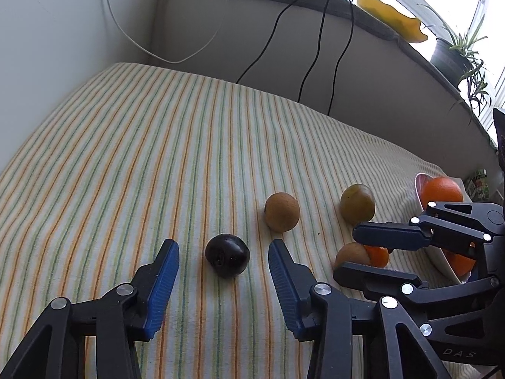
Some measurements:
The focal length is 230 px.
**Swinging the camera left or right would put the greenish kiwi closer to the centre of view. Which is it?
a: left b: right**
b: right

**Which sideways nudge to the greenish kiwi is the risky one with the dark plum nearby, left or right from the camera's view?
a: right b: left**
b: left

